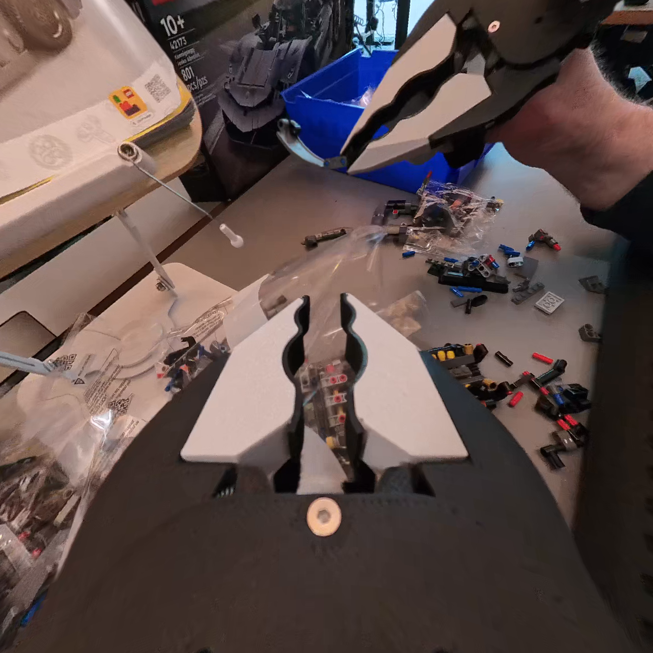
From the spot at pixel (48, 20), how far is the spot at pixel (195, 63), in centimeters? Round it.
22cm.

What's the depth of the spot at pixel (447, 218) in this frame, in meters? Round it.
0.34m.

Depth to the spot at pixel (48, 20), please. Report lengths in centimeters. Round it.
17cm.

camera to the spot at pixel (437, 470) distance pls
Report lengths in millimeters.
60mm.

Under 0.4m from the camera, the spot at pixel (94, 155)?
Yes.

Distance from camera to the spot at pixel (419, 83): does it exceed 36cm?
No.

